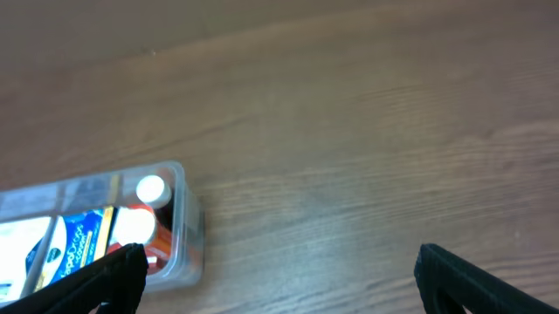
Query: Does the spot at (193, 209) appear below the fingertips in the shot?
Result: No.
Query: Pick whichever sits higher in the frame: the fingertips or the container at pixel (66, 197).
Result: The container at pixel (66, 197).
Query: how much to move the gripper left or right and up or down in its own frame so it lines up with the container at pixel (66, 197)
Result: 27.5 cm left, 13.0 cm down.
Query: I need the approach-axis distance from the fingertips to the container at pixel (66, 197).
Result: 23.6 cm forward.
